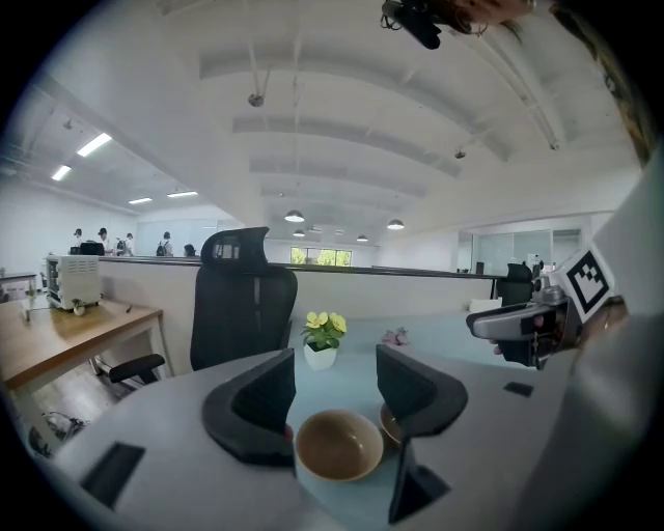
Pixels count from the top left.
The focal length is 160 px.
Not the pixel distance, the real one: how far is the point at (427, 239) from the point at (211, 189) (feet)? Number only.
18.2
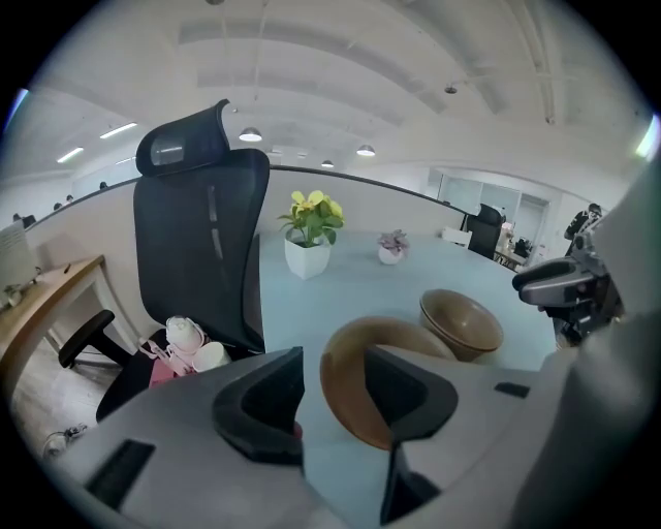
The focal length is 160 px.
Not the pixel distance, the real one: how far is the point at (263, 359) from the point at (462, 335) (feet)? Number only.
0.8
